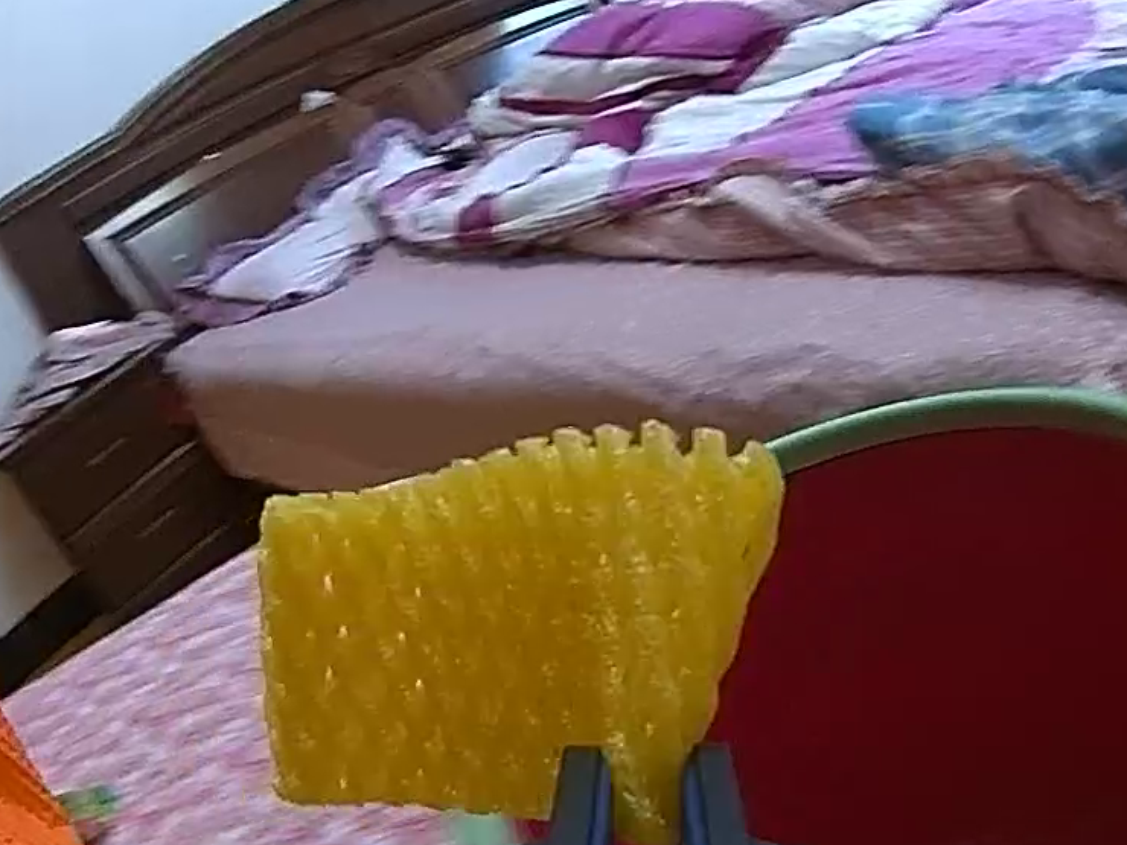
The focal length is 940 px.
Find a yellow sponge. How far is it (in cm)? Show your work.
Location: (462, 623)
Edges: (477, 810), (531, 441)
Size in pixels = sqrt((531 - 477)**2 + (810 - 441)**2) = 373 px
Physical size ~ 5.5 cm
Distance = focal length * physical size / size in pixels = 940 * 5.5 / 373 = 13.9 cm
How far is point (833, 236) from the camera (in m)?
0.77
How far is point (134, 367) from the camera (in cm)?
174.2
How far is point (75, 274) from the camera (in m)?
1.88
